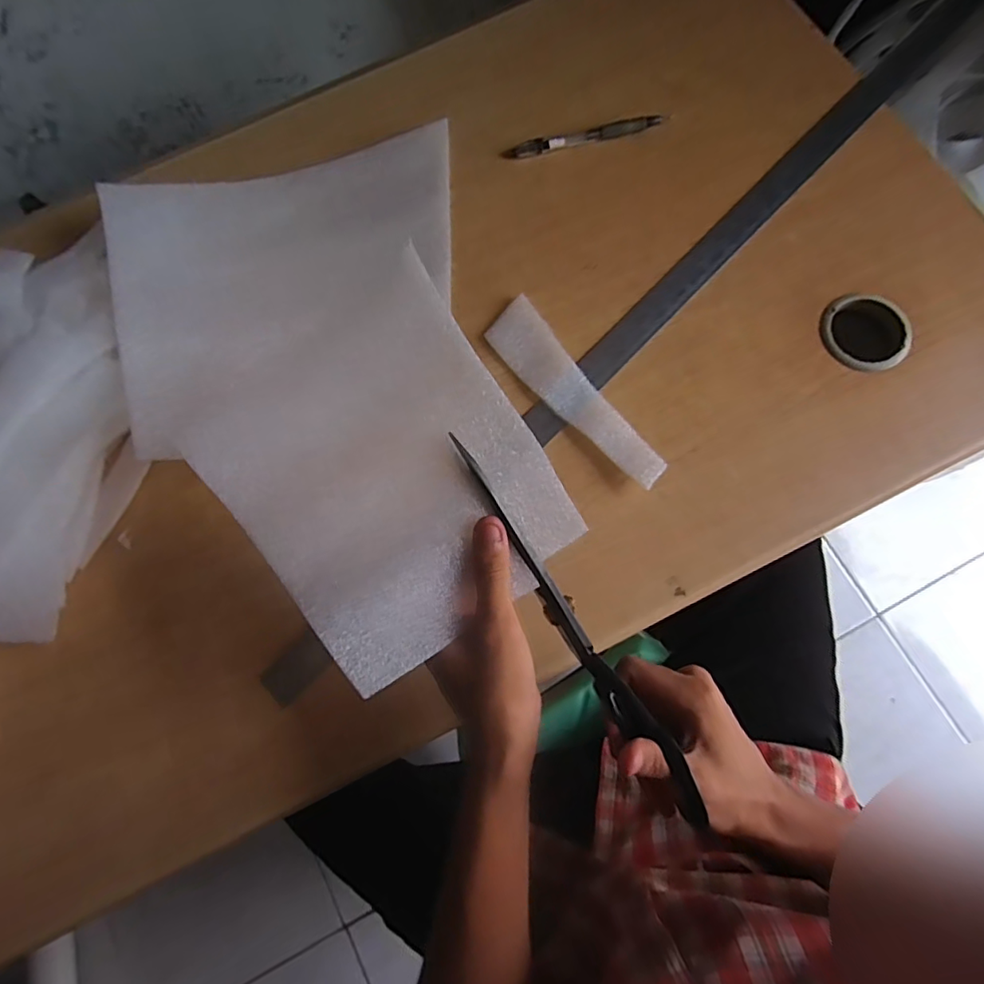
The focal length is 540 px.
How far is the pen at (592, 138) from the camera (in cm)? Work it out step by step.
Edge pixels: (501, 155), (664, 119)
Actual size across the line of sight ≈ 14.9 cm
Size in pixels = √((664 − 501)² + (155 − 119)²) = 167 px
Distance = focal length × actual size ÷ size in pixels = 540 × 14.9 ÷ 167 = 48.2 cm
